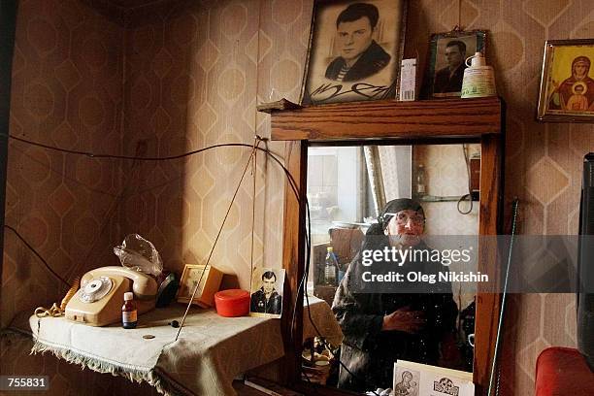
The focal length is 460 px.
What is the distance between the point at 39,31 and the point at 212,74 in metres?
0.61

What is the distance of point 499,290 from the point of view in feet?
3.97

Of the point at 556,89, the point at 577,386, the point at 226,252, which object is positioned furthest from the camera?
the point at 226,252

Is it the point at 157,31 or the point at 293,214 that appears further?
the point at 157,31

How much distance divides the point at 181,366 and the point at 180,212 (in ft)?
2.41

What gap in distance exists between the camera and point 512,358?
1229mm

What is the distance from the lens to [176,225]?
1.78 m

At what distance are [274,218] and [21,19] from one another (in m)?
1.09

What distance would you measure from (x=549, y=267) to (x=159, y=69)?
1.52 metres

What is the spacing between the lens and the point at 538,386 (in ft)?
3.35

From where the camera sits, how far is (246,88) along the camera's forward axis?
1639 mm

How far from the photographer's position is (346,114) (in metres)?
1.31

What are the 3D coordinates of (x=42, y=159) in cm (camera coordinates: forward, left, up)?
(164, 91, 14)

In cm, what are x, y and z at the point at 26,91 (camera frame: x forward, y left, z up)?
(158, 93, 37)

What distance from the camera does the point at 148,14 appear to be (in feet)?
6.07

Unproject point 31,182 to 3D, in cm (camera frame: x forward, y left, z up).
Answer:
(161, 93, 5)

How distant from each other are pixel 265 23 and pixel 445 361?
4.05 feet

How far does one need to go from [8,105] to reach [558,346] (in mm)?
1790

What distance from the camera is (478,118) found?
115cm

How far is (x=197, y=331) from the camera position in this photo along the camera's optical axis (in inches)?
51.4

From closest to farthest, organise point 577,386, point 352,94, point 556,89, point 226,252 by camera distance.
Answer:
point 577,386 < point 556,89 < point 352,94 < point 226,252

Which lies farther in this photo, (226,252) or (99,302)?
(226,252)

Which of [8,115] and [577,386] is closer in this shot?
[577,386]
